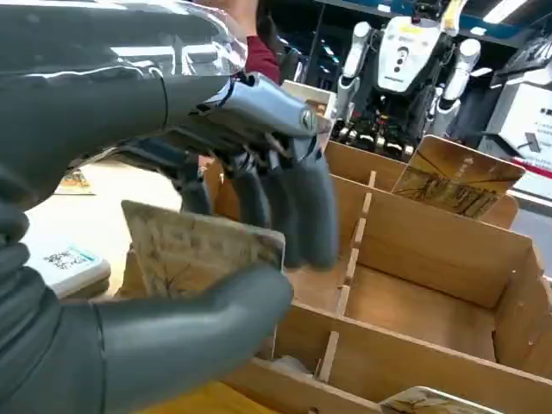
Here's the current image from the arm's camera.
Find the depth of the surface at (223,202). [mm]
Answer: 252 mm
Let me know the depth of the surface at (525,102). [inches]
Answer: 195.5 in
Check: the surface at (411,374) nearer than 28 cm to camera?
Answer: yes
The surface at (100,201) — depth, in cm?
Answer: 40.0 cm
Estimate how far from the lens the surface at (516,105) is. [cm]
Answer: 502.1 cm
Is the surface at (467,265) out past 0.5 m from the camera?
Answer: no
